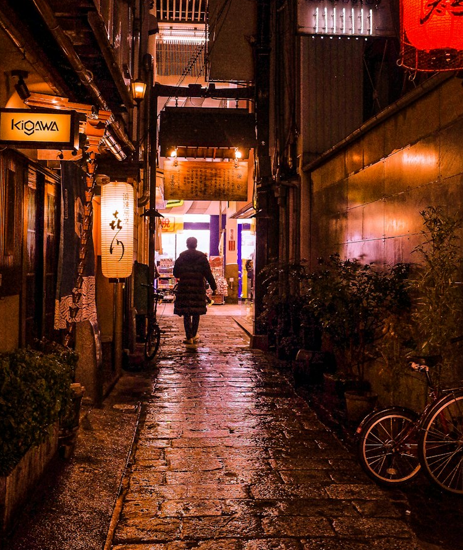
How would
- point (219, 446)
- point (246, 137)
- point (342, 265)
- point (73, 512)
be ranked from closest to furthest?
point (73, 512)
point (219, 446)
point (342, 265)
point (246, 137)

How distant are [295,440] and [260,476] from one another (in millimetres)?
1759

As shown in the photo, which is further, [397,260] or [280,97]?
[280,97]

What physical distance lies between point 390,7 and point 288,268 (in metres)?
5.57

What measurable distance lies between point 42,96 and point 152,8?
15178mm

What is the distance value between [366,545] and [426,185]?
5.01 metres

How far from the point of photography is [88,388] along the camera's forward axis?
1071 centimetres

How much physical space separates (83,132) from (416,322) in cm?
541

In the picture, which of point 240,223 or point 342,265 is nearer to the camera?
point 342,265

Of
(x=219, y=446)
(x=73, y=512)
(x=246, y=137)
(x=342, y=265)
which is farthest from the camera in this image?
(x=246, y=137)

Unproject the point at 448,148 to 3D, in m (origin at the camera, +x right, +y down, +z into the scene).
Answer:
(2.82, -1.64, 7.88)

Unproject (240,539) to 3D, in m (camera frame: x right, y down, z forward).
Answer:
(0.08, 2.49, 5.78)

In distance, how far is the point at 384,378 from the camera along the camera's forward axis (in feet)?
34.0

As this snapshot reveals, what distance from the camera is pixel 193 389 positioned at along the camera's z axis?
42.4ft

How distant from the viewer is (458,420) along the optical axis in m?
6.89

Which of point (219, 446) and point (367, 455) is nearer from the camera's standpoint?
point (367, 455)

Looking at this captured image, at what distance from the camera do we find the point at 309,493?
23.1ft

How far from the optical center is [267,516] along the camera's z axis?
632cm

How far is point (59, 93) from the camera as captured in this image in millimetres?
9143

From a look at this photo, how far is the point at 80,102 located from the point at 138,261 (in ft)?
29.1

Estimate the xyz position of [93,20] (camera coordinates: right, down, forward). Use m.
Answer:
(-1.71, -3.14, 7.51)

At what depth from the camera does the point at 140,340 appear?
16769mm

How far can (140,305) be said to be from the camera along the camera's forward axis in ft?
54.1
